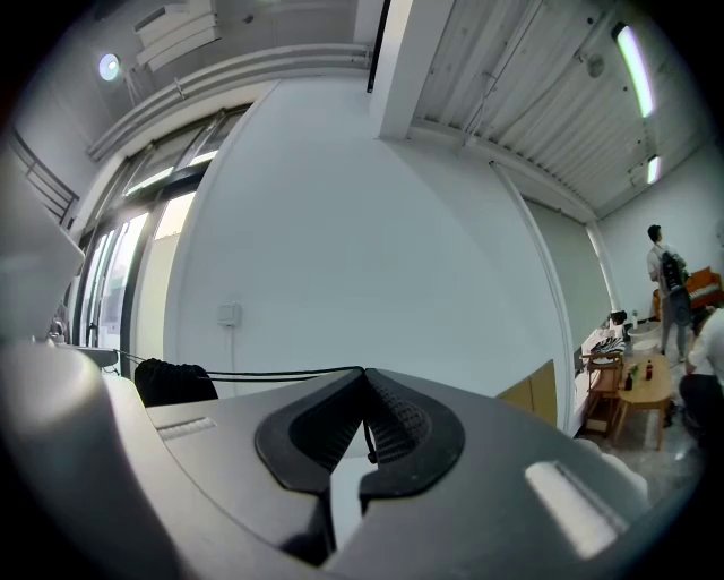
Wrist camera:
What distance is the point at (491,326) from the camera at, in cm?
roughly 71.9cm
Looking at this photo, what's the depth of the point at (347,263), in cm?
roughly 71.0cm
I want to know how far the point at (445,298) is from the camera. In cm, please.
roughly 72.4cm
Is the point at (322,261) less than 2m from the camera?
yes
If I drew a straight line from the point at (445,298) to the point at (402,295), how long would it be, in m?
roughly 0.210m
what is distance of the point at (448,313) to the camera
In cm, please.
roughly 70.6cm
